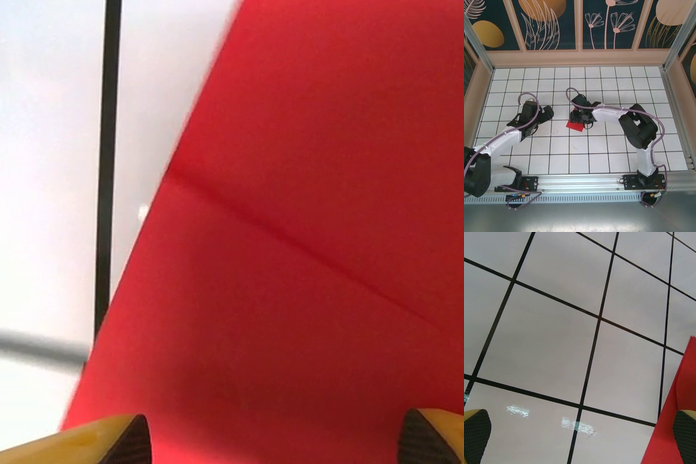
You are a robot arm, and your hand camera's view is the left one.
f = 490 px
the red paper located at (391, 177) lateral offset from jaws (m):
0.021 right
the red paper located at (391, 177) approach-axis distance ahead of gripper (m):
0.019
